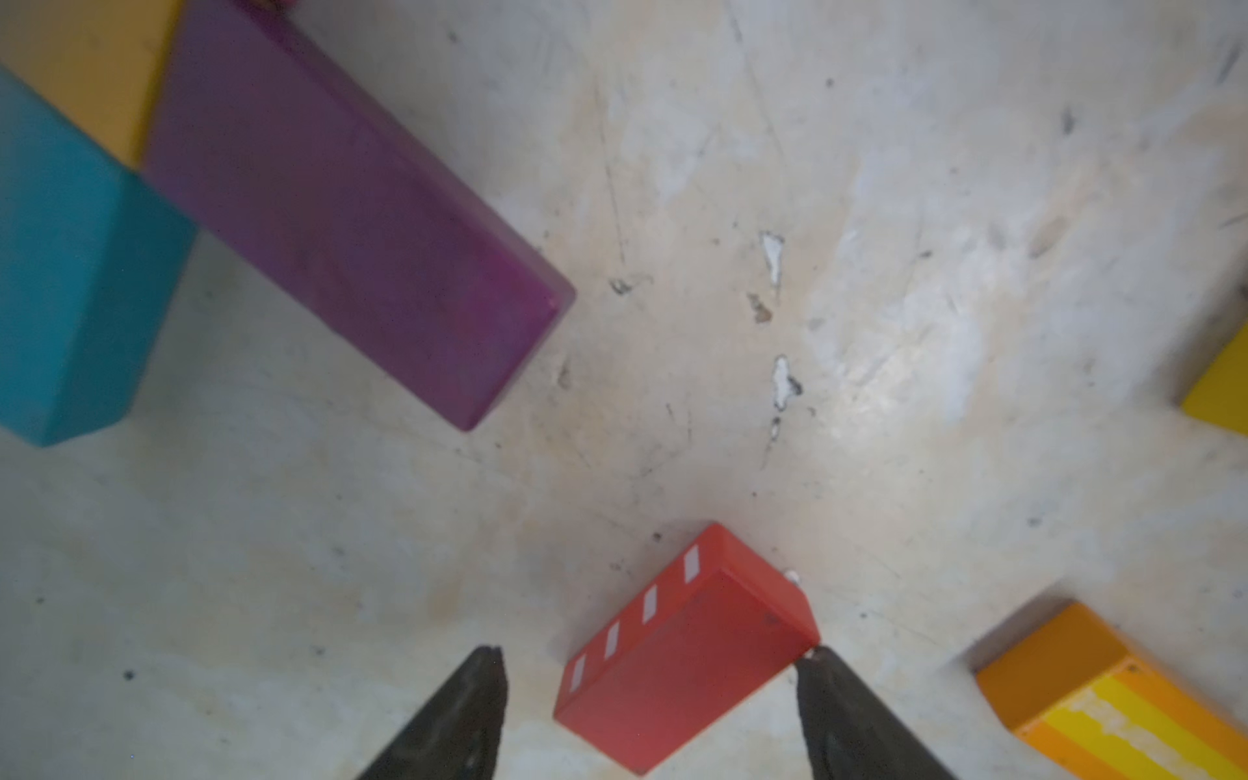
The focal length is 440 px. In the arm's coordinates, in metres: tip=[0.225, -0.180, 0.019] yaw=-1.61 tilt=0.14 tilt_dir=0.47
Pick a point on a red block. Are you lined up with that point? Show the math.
Red block: at (717, 624)
Going straight down, the gripper lands at: (636, 655)
Error right in the picture ~ 0.015 m
Error up in the picture ~ 0.014 m
Picture right, in the arm's axes = (cos(yaw), sin(yaw)) = (cos(-1.61), sin(-1.61)) = (-0.039, -0.999)
Picture up, in the arm's axes = (-sin(yaw), cos(yaw)) = (0.999, -0.039)
Move = error right * picture right + error up * picture up = 0.015 * (-0.039, -0.999) + 0.014 * (0.999, -0.039) = (0.013, -0.016) m
Target = tip + move = (0.225, -0.180) + (0.013, -0.016) = (0.238, -0.196) m
Distance to move = sqrt(0.013**2 + (-0.016)**2) = 0.021 m
Lined up (within 0.02 m)? 0.021 >= 0.02, so no
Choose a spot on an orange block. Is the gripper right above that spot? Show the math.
Orange block: at (1076, 691)
Going straight down, the gripper lands at: (636, 655)
Error right in the picture ~ 0.088 m
Error up in the picture ~ -0.001 m
Picture right, in the arm's axes = (cos(yaw), sin(yaw)) = (cos(-1.61), sin(-1.61)) = (-0.039, -0.999)
Picture up, in the arm's axes = (-sin(yaw), cos(yaw)) = (0.999, -0.039)
Move = error right * picture right + error up * picture up = 0.088 * (-0.039, -0.999) + (-0.001) * (0.999, -0.039) = (-0.004, -0.088) m
Target = tip + move = (0.225, -0.180) + (-0.004, -0.088) = (0.221, -0.268) m
Distance to move = sqrt((-0.004)**2 + (-0.088)**2) = 0.088 m
Lined up (within 0.02 m)? 0.088 >= 0.02, so no
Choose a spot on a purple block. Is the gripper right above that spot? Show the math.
Purple block: at (288, 164)
Going straight down, the gripper lands at: (636, 655)
Error right in the picture ~ -0.049 m
Error up in the picture ~ 0.089 m
Picture right, in the arm's axes = (cos(yaw), sin(yaw)) = (cos(-1.61), sin(-1.61)) = (-0.039, -0.999)
Picture up, in the arm's axes = (-sin(yaw), cos(yaw)) = (0.999, -0.039)
Move = error right * picture right + error up * picture up = -0.049 * (-0.039, -0.999) + 0.089 * (0.999, -0.039) = (0.091, 0.045) m
Target = tip + move = (0.225, -0.180) + (0.091, 0.045) = (0.316, -0.135) m
Distance to move = sqrt(0.091**2 + 0.045**2) = 0.102 m
Lined up (within 0.02 m)? 0.102 >= 0.02, so no
